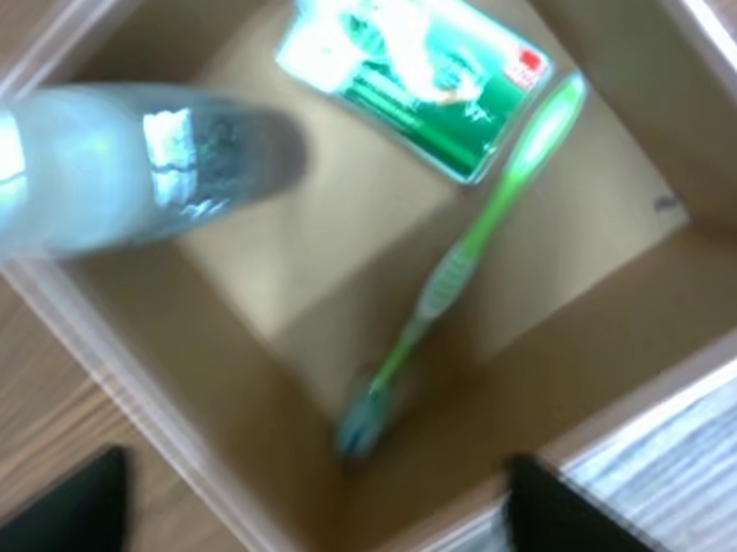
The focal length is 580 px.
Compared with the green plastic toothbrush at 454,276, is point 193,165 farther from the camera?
no
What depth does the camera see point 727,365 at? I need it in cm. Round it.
16 centimetres
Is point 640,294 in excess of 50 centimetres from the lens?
no
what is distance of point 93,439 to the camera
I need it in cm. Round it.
30 centimetres
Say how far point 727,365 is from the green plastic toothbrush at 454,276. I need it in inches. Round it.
4 inches
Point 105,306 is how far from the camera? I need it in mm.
182 millimetres
